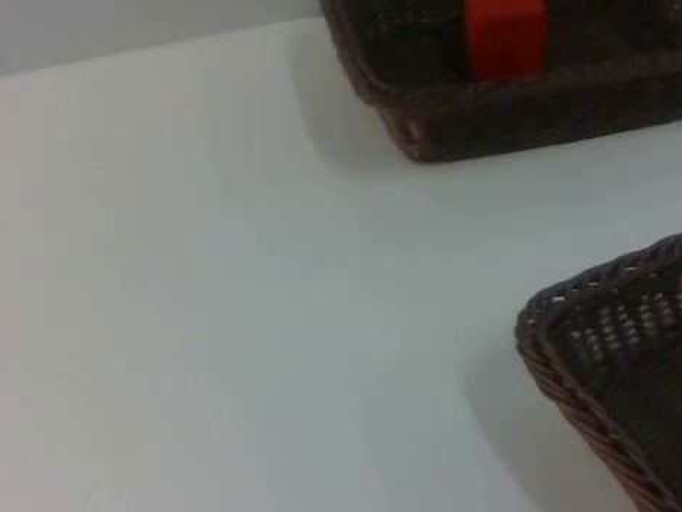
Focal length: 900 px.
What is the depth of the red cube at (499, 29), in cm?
61.5
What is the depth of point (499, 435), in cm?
47.4
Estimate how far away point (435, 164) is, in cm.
62.0
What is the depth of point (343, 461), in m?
0.466
